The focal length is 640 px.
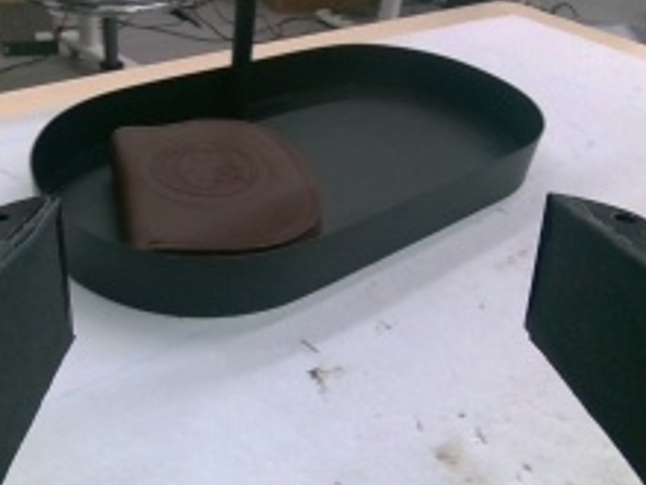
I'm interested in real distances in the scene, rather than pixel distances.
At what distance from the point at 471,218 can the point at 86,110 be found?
20.3cm

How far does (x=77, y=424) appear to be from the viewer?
7.88 inches

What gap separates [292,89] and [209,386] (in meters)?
0.243

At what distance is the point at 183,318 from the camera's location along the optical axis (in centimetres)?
24.5

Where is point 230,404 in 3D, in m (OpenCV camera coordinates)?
(-0.032, 0.055, 0.217)

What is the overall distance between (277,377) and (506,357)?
91mm

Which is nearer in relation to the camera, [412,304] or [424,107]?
[412,304]

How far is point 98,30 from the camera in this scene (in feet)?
6.369

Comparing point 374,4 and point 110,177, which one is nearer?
point 110,177

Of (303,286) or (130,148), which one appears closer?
(303,286)

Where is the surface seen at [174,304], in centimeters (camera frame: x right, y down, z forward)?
(-5.8, 2.4, 24.2)

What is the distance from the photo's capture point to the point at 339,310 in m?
0.264

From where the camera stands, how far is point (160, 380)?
22.0 cm

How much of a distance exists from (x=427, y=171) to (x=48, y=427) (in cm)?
24.5

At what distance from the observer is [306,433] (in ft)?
0.700

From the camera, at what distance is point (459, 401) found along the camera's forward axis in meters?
0.236

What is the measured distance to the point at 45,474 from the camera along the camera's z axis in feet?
0.605

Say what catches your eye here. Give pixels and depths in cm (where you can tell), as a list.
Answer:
- tray (444, 160): 38.1 cm
- cloth (209, 183)
